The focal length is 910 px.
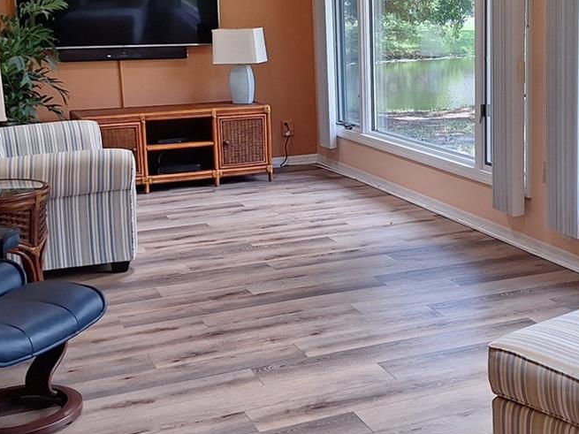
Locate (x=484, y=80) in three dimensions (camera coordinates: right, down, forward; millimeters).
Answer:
(1169, -815, 5331)

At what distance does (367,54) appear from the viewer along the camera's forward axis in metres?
7.00

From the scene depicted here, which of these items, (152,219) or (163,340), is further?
(152,219)

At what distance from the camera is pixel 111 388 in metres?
3.49

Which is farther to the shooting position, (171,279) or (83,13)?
(83,13)

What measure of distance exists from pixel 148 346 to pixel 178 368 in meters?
0.29

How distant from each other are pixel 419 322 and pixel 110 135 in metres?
3.73

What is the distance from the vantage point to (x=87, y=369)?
369cm

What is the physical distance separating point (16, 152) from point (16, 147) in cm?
3

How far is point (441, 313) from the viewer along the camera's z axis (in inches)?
160

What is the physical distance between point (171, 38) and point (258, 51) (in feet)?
2.46

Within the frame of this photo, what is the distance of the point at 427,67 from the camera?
20.4ft

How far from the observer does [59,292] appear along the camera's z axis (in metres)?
3.30

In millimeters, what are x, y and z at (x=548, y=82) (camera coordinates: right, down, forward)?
(1319, -683, 4499)

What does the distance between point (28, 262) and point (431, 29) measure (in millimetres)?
3133

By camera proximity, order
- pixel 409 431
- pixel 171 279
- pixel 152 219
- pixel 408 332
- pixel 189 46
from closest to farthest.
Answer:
pixel 409 431, pixel 408 332, pixel 171 279, pixel 152 219, pixel 189 46

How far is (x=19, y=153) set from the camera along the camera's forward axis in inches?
216

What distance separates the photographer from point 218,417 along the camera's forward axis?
319 centimetres

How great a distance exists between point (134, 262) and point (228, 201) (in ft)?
5.15

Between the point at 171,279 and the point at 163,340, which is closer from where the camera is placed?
the point at 163,340

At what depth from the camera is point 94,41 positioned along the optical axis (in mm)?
7258

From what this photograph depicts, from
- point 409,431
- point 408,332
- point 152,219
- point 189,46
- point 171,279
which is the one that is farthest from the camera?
point 189,46

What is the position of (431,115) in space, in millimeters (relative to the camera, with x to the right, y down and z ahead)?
(989, -706, 6239)
